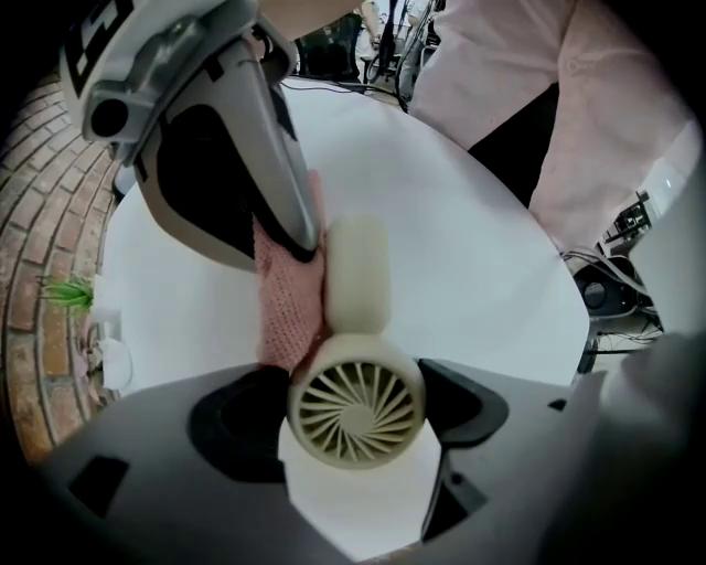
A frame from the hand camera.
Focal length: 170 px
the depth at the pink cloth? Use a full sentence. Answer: The pink cloth is at a depth of 67 mm.
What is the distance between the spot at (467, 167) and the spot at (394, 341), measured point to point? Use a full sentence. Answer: Measured point to point, the spot at (467, 167) and the spot at (394, 341) are 214 mm apart.
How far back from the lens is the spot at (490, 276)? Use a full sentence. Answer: The photo places the spot at (490, 276) at a depth of 123 mm.
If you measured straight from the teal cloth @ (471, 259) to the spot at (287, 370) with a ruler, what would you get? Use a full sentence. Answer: I can't spot any teal cloth.
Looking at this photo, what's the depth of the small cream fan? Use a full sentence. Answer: The small cream fan is at a depth of 94 mm.
